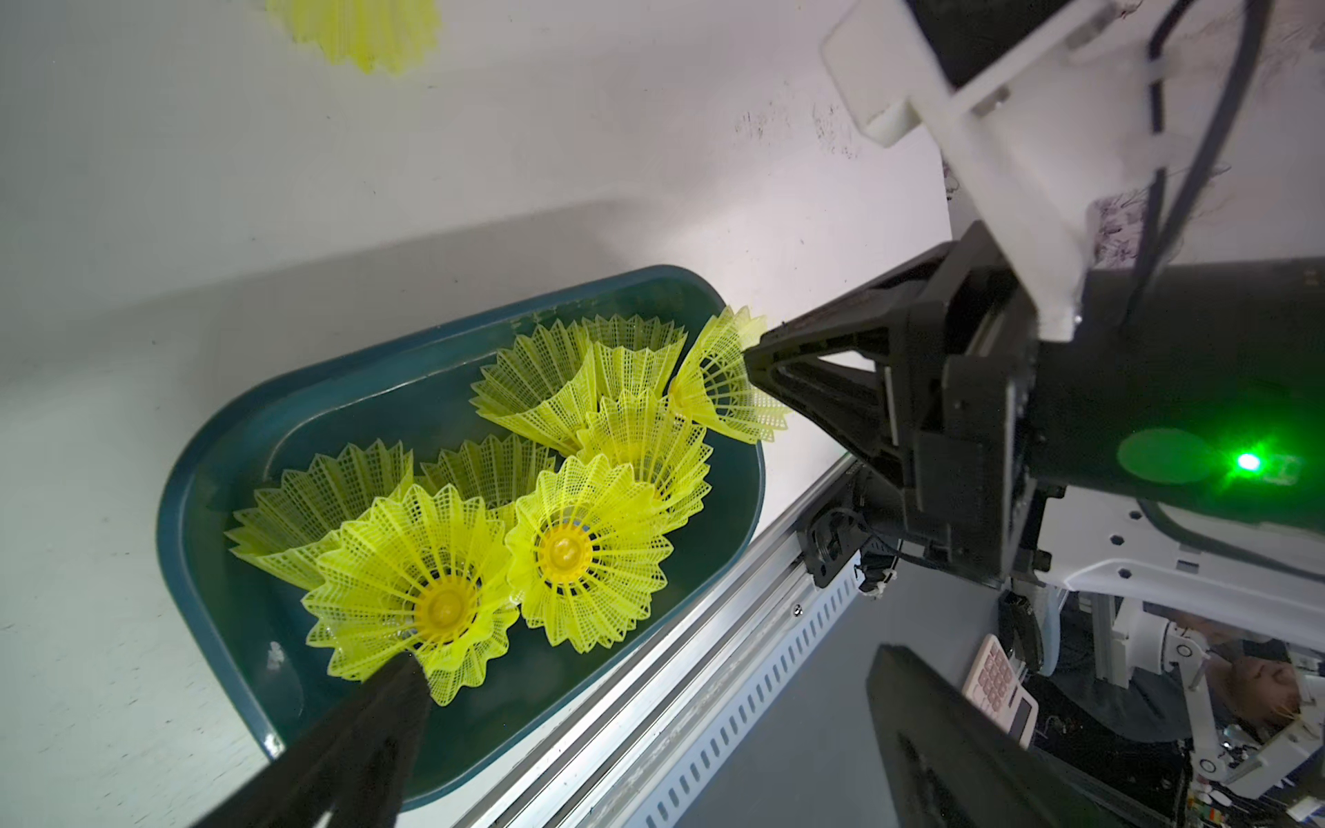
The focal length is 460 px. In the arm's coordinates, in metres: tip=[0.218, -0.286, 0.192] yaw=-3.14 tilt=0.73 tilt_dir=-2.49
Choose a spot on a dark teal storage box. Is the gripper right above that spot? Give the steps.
Dark teal storage box: pixel (393, 392)
Going straight down, the gripper lands at: (499, 534)
Gap right in the image: about -0.027 m
Gap up in the image: about 0.051 m
Image right, in the arm's axes = (cos(yaw), sin(yaw)) = (cos(-3.14), sin(-3.14)) = (-1.000, -0.002)
Image up, in the arm's axes = (-sin(yaw), cos(yaw)) = (0.002, -1.000)
Move = gap right * image right + gap up * image up = -0.027 * (-1.000, -0.002) + 0.051 * (0.002, -1.000) = (0.027, -0.051) m
Goal = tip + move = (0.218, -0.286) + (0.027, -0.051) = (0.245, -0.337) m
Length of the move = sqrt(0.027^2 + (-0.051)^2) = 0.058 m
Lined up (within 0.02 m)? 0.058 >= 0.02, so no
